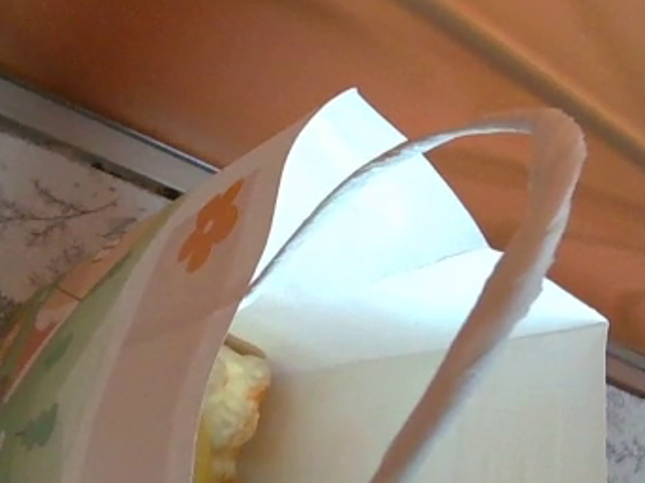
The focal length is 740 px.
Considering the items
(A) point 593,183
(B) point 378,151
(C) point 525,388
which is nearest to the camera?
(B) point 378,151

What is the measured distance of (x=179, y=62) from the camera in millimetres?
402

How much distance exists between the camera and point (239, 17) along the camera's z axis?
1.210ft

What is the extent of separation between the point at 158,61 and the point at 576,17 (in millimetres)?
211

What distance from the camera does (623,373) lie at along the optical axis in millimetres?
724

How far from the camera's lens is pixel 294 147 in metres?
0.168

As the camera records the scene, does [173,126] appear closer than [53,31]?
No

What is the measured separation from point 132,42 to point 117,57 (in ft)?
0.054

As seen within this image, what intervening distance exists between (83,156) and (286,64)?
0.130 meters

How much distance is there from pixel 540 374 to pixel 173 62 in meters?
0.268

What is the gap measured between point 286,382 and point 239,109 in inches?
7.13

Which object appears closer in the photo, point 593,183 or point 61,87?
point 61,87

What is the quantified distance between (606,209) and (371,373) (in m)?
0.290

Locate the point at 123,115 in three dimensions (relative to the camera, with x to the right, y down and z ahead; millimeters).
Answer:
(-121, -76, 445)

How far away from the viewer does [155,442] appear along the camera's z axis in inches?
5.26

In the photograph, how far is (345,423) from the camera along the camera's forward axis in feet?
0.975

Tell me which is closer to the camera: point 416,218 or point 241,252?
point 241,252

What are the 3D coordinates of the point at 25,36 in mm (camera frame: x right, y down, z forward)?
(-158, -109, 387)

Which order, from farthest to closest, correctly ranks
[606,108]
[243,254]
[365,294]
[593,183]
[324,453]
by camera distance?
[593,183] > [606,108] > [324,453] > [365,294] > [243,254]

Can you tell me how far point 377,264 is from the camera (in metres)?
0.236

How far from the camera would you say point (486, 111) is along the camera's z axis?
42.3 cm

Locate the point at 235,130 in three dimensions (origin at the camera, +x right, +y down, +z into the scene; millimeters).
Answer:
(-54, -67, 454)

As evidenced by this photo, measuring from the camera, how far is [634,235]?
541 mm
